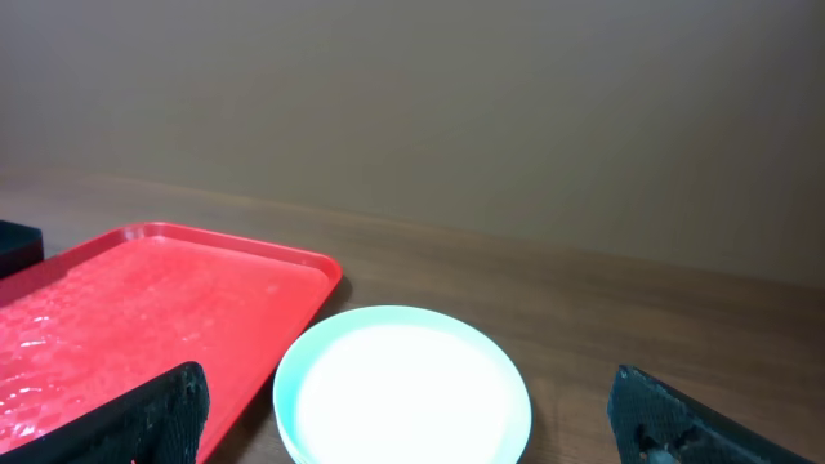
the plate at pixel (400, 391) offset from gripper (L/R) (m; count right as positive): -0.008
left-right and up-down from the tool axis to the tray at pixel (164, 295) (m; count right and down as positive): (-0.248, 0.162)
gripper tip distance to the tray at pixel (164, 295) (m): 0.407
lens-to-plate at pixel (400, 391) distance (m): 0.327
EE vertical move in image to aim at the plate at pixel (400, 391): down
